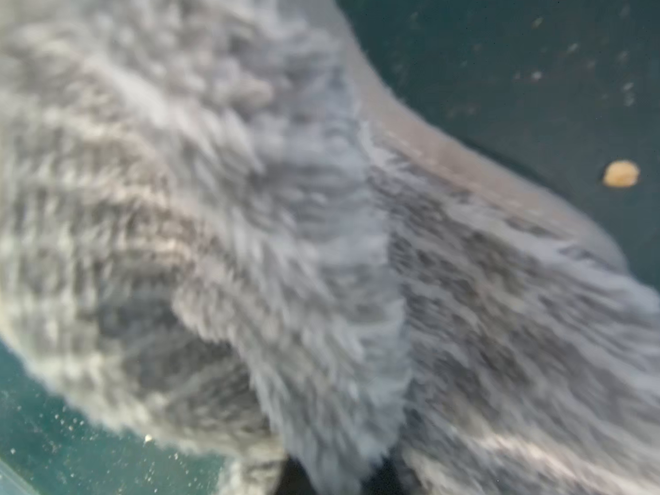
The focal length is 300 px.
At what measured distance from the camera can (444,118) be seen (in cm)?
6.4

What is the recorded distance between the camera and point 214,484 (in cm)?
13.3

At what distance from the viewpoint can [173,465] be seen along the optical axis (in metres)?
0.133

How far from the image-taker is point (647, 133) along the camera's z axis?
0.060m

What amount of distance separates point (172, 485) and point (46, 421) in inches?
2.42

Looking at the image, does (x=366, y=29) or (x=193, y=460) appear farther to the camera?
(x=193, y=460)

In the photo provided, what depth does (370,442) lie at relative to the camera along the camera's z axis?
6.3cm

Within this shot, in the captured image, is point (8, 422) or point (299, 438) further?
point (8, 422)

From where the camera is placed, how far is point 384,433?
65 mm

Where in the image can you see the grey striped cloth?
[267,232]

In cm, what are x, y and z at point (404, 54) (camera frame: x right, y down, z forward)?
(1.6, -3.8, 6.1)

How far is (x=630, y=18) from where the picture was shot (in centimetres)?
5.3

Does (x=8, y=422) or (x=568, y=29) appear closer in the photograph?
(x=568, y=29)

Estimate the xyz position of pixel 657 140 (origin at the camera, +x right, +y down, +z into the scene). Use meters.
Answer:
(0.067, -0.020, 0.060)

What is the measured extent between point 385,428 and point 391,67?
7.1 cm

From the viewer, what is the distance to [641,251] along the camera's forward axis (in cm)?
6.9

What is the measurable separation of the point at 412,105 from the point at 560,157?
33mm

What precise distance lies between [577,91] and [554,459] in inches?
3.06
